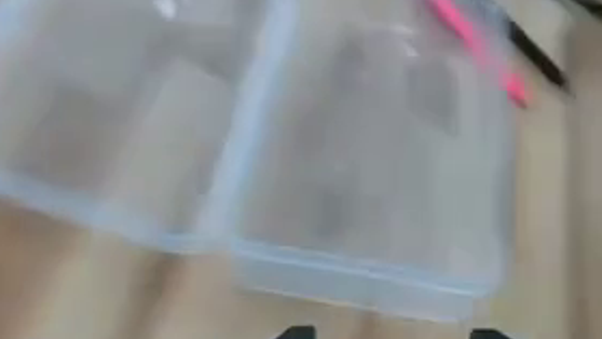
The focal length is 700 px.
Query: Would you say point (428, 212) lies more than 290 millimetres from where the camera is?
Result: Yes.
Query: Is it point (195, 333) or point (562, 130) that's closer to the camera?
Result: Point (195, 333).
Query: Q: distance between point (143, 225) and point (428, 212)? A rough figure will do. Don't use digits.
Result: One hundred seventy-five millimetres.
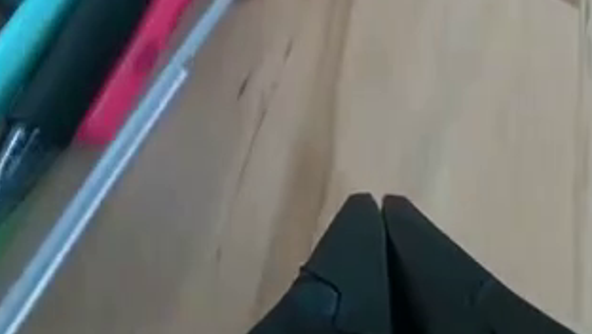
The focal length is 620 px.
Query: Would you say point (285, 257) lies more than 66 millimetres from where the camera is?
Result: Yes.
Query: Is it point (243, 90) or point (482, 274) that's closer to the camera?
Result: Point (482, 274).
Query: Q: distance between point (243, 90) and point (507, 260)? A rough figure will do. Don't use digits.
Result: Ninety millimetres.
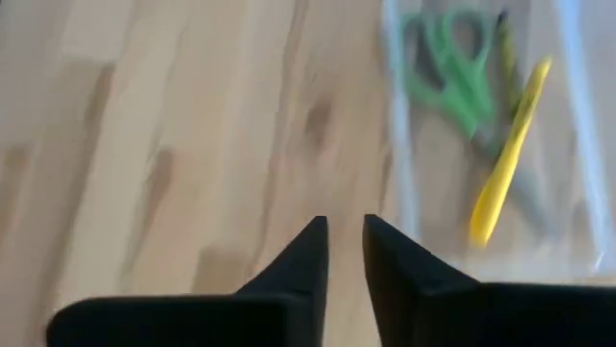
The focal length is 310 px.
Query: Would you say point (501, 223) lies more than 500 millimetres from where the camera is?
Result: No.
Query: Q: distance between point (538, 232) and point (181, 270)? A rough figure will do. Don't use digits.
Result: Two hundred forty-nine millimetres.
